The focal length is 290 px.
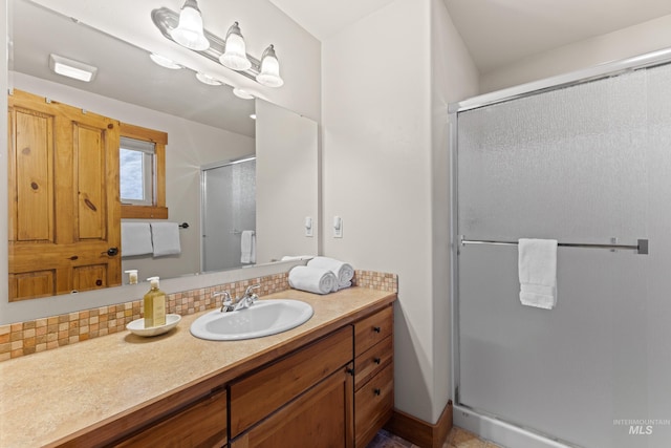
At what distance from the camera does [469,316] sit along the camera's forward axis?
1.71 metres

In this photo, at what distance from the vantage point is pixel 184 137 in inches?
52.5

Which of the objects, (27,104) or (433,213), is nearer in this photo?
(27,104)

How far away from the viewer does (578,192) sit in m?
1.42

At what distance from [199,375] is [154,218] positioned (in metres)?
0.75

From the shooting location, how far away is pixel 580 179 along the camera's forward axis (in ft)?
4.66

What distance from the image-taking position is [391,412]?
1.65 meters

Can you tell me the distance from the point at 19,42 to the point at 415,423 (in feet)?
7.53

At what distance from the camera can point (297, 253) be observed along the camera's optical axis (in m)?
1.88

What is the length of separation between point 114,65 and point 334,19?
1.28 m

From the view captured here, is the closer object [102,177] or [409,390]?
[102,177]

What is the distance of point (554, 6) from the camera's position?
1.72m

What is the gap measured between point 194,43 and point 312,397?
1.54 metres

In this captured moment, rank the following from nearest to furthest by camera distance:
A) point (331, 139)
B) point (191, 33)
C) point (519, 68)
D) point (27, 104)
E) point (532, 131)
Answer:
point (27, 104) < point (191, 33) < point (532, 131) < point (331, 139) < point (519, 68)

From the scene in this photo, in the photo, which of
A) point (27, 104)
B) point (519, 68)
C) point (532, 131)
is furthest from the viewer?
point (519, 68)

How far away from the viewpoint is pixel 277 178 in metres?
1.82

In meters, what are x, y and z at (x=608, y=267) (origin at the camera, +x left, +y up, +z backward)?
(-1.28, -0.20, -1.36)

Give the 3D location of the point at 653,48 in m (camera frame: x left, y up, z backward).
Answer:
(-2.01, 1.11, -1.84)

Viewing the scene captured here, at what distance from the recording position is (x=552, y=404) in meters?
1.49

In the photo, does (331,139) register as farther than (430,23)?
Yes

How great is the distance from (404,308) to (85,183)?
5.08 ft

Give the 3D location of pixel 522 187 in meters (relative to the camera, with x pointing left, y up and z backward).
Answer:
(-1.00, 0.20, -1.56)

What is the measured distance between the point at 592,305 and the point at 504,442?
0.87 meters
